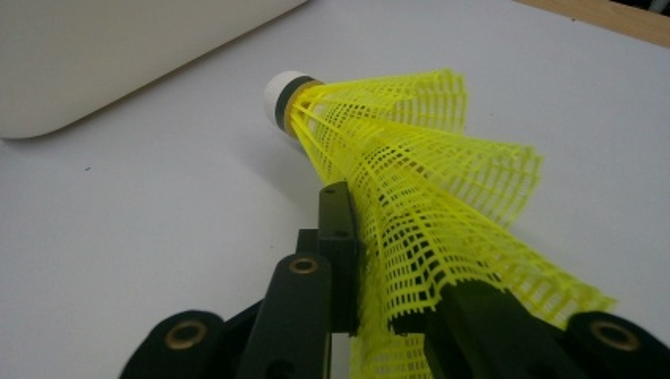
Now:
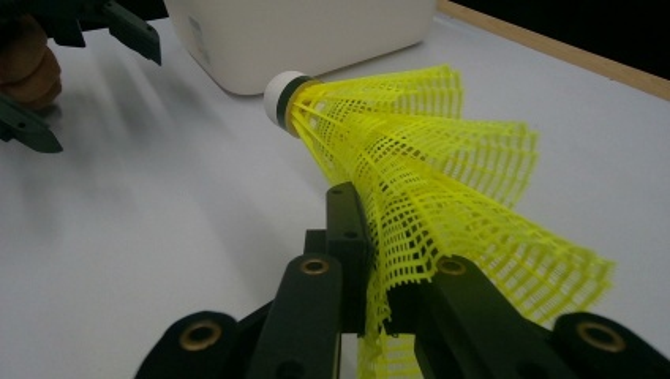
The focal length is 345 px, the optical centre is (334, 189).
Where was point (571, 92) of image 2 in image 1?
[526, 47]
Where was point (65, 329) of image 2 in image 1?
out of view
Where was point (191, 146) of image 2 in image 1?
out of view
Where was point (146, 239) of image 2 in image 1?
out of view
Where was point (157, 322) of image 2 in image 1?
out of view
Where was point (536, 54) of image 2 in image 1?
out of view
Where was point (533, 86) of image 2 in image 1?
[475, 44]
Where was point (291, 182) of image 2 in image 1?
[95, 316]
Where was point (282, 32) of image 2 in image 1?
[39, 23]
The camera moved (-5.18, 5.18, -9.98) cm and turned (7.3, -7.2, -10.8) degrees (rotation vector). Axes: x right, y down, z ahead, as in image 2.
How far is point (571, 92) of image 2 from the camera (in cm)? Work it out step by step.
Match in image 1: (526, 47)
Lens distortion: small
Without the rotation = (526, 47) rotated by (-7.3, 7.2, 10.8) degrees = (599, 130)
Shift in y = 130 - 92 = 38 px
Pixels from centre = 130 - 189 = -59 px
Depth = (focal length * move down - pixels from centre * move ahead) / shift = (345 * 5.18 - (-59) * (-9.98)) / 38 = (1787.1 - 588.82) / 38 = 1198.28 / 38 = 31.5 cm
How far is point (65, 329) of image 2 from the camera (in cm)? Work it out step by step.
Match in image 1: out of view, so can't triangulate
Depth: about 16.0 cm
